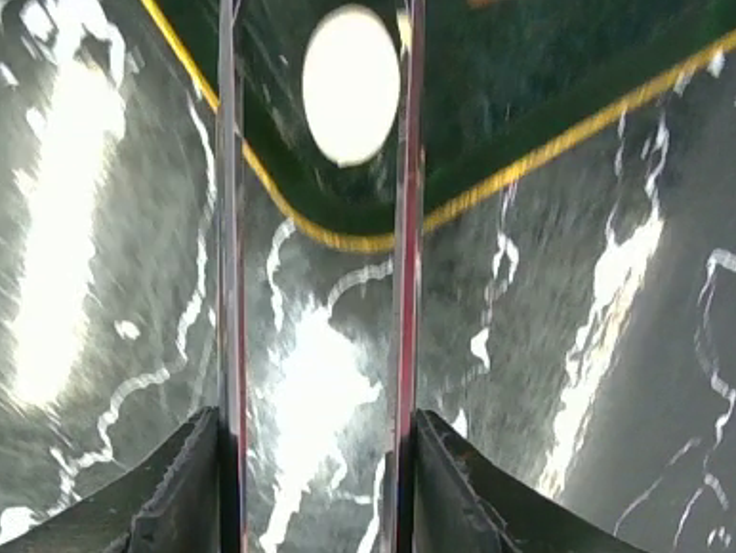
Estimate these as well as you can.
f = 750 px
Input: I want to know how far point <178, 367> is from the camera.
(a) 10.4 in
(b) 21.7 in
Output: (a)
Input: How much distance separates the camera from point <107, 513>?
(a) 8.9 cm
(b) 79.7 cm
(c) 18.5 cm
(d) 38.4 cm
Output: (a)
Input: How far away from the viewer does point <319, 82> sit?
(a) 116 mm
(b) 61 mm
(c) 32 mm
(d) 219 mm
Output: (d)
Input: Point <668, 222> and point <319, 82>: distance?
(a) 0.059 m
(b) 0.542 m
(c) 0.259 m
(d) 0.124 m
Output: (d)
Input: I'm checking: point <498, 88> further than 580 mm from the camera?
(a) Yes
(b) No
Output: (b)
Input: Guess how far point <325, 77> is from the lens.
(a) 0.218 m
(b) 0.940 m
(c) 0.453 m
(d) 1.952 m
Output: (a)
